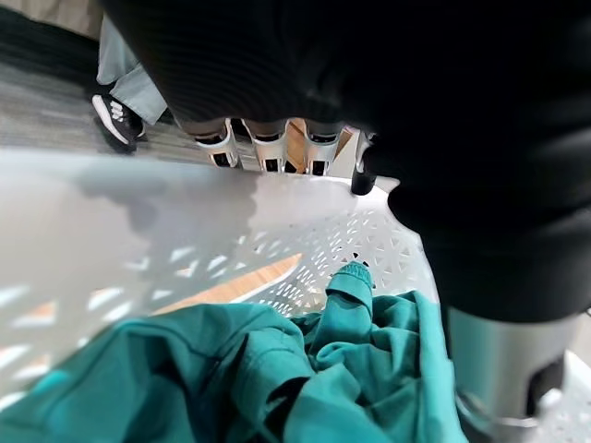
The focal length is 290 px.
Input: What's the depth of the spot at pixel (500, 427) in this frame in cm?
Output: 7.4cm
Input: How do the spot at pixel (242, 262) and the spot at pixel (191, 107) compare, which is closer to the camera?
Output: The spot at pixel (191, 107)
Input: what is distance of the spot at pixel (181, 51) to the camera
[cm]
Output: 6.1cm
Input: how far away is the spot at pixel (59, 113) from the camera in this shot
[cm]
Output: 84.4cm
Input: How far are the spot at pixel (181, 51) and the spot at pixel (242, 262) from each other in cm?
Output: 8.4cm
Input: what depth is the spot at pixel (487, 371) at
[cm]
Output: 7.1cm
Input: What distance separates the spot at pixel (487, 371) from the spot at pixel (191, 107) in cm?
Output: 10.2cm
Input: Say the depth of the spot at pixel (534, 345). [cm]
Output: 6.2cm
